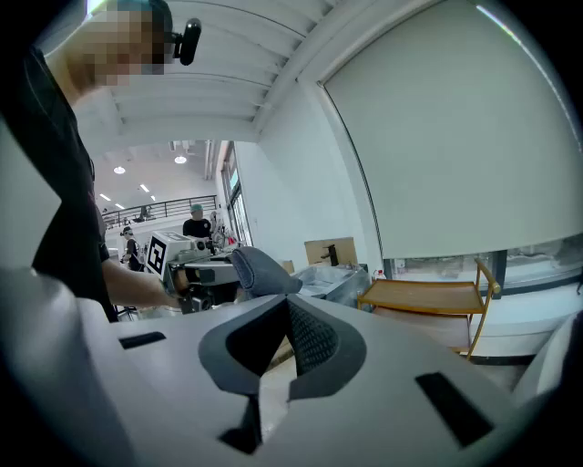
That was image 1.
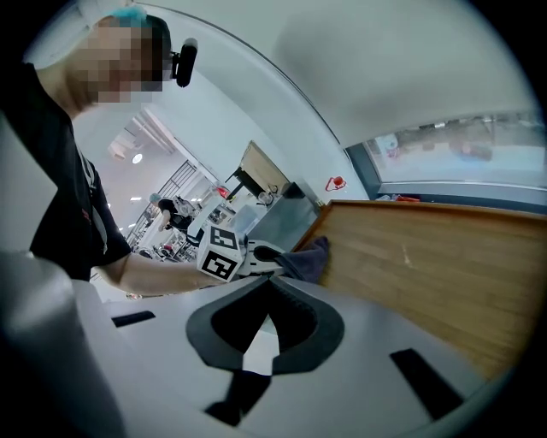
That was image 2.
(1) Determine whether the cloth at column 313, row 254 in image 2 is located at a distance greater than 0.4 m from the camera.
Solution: No.
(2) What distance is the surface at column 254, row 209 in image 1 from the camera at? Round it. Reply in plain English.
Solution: About 2.63 m from the camera.
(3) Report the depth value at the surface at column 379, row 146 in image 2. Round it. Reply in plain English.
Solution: Estimated at 0.55 m.
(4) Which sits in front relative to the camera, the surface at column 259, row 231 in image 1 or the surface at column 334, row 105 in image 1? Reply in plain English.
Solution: The surface at column 334, row 105 in image 1, it seems.
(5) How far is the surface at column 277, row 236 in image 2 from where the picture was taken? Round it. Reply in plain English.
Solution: I'd say 0.41 m.
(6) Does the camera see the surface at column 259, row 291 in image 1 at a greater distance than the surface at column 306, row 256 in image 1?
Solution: No.
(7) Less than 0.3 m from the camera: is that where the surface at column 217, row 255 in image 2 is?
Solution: Yes.
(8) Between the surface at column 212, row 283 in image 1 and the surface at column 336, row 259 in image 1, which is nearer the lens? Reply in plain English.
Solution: The surface at column 212, row 283 in image 1 is nearer.
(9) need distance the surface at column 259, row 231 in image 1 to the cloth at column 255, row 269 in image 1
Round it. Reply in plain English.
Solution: Close to 2.46 m.
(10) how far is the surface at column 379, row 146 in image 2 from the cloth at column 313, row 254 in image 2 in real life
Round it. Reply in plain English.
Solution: Just about 0.74 m.
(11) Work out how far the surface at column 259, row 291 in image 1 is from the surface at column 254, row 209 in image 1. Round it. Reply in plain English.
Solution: Around 2.58 m.
